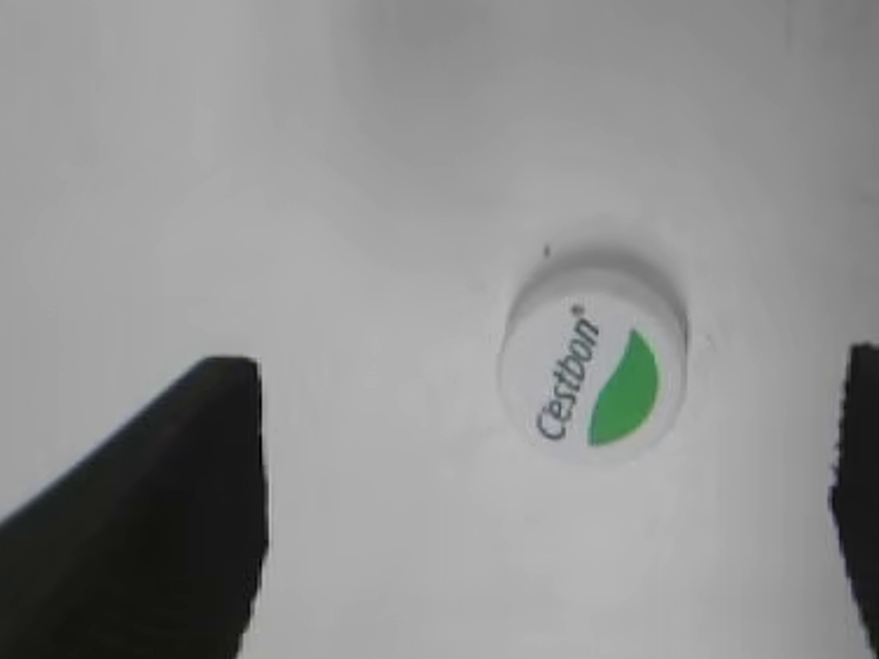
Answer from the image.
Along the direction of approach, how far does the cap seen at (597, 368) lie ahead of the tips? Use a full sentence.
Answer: The gripper's remaining advance to be level with the cap seen at (597, 368) is 5.8 cm.
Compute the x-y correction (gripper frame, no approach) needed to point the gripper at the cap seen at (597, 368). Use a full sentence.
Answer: The alignment correction needed for the cap seen at (597, 368) in the gripper's own frame is 0.8 cm to the right and 2.9 cm down.
